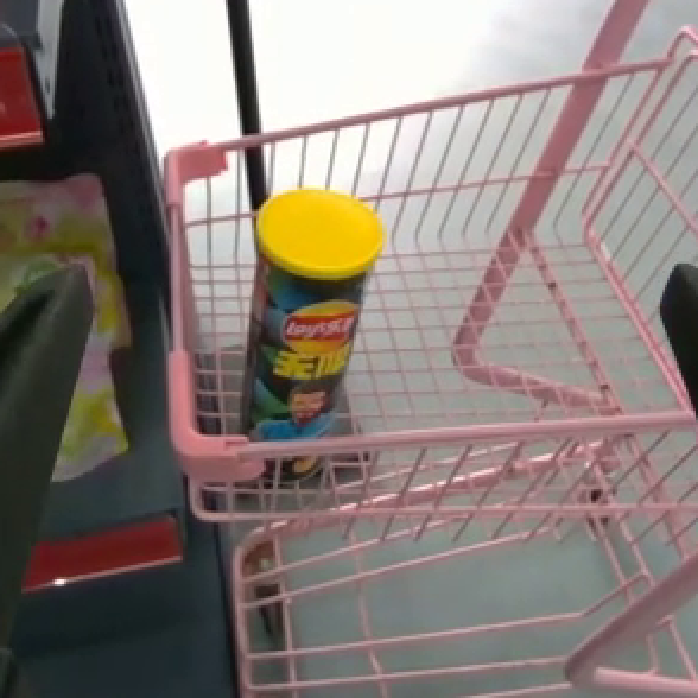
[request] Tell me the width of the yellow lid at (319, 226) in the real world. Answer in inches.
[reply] 2.6 in
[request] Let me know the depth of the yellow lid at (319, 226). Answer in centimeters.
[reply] 41.0 cm
